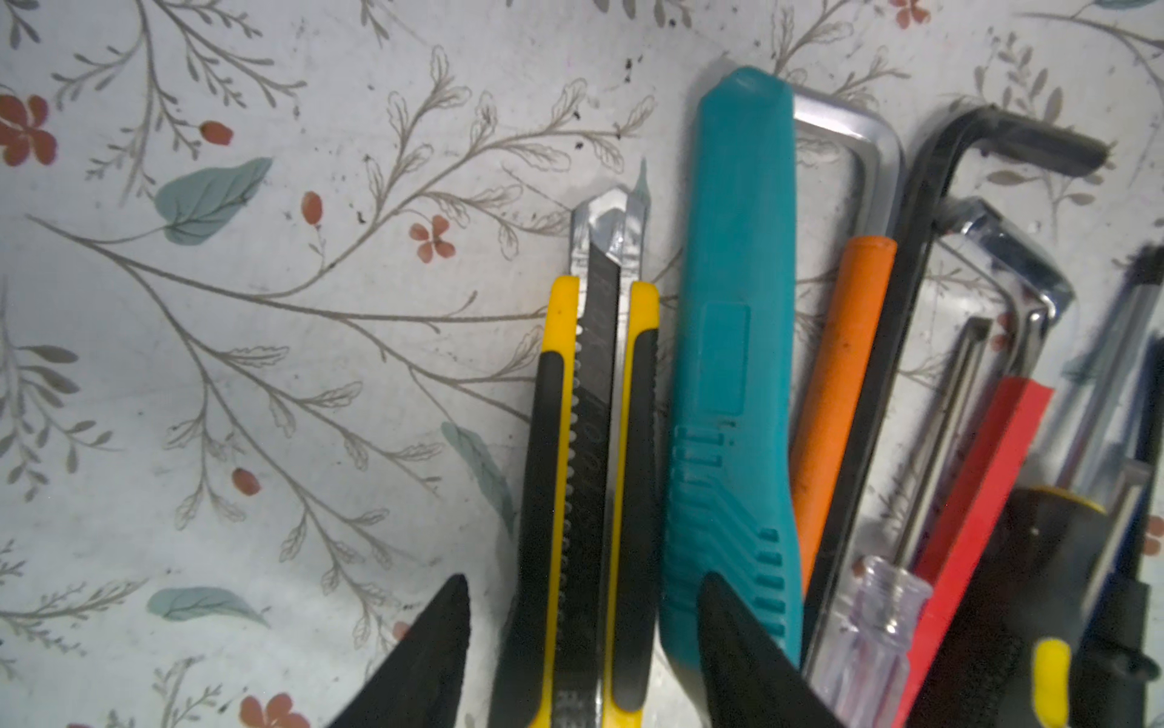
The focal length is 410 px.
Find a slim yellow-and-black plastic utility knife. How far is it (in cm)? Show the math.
Pixel: (579, 630)
Endpoints: (529, 446), (655, 463)
Span in pixels = sqrt((655 - 529)^2 + (463 - 446)^2) = 127 px
Real span ≈ 3.2 cm
Depth = focal length * real span / span in pixels = 410 * 3.2 / 127 = 10.3 cm
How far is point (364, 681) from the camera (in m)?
0.113
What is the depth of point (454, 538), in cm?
11.4
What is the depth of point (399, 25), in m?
0.111
